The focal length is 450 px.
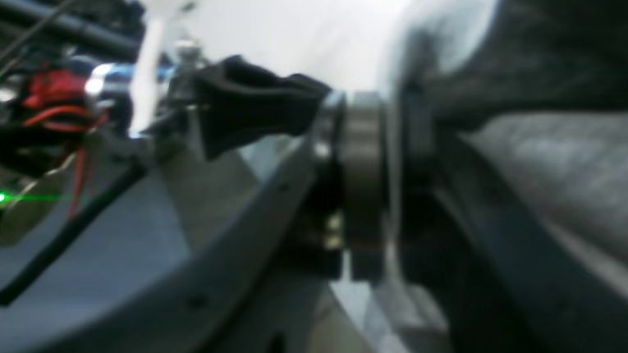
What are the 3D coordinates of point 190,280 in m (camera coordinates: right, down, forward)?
(-0.017, 0.014, 0.066)

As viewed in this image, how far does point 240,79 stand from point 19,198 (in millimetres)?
168

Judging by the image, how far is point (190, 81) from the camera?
0.977ft

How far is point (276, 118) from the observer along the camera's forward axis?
311mm

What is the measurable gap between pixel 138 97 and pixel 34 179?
10.2 cm

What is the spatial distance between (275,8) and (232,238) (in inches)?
15.67

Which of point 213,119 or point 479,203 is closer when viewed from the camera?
point 479,203

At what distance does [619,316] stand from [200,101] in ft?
0.907

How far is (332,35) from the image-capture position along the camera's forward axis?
346 millimetres

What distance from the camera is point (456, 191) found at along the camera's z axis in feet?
0.251

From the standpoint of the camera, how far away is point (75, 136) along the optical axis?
332 mm

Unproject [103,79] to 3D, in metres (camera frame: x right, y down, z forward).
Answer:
(-0.140, -0.067, 0.325)

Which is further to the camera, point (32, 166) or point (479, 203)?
point (32, 166)

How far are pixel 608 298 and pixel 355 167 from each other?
0.169ft

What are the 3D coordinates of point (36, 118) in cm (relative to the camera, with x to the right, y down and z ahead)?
(-18.0, -3.9, 32.5)

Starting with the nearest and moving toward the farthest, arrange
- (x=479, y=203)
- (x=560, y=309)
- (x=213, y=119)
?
(x=560, y=309), (x=479, y=203), (x=213, y=119)

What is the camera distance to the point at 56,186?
13.81 inches

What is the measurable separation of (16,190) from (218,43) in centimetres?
27.1

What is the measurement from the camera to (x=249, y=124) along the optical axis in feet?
1.017

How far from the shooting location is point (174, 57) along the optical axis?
0.312 meters

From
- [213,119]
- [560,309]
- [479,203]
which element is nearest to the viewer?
[560,309]

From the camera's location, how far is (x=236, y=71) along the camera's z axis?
0.312 meters
